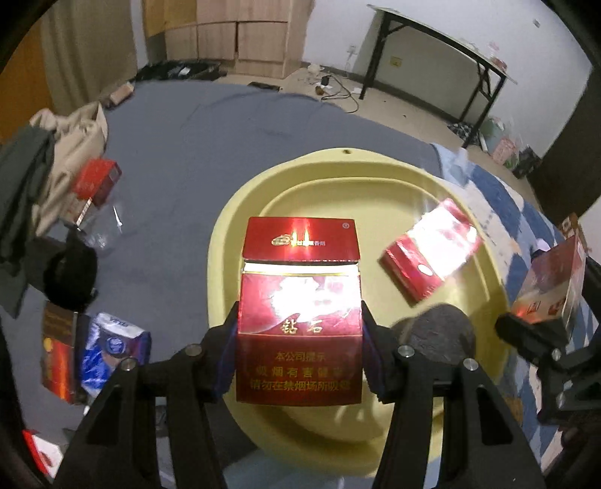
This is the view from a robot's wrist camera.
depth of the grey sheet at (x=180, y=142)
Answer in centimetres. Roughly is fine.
22 centimetres.
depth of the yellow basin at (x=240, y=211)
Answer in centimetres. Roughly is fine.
16 centimetres.
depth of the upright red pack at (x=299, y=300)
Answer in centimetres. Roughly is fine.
9 centimetres.
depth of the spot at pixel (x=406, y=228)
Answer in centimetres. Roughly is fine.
19 centimetres.
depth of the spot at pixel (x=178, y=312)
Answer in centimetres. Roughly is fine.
14 centimetres.
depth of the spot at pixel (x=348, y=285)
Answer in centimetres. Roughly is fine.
10 centimetres.
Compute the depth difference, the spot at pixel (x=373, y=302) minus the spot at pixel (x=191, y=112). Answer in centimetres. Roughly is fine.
-8 centimetres.
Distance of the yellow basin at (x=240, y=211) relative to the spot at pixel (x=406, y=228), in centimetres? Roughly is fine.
15 centimetres.
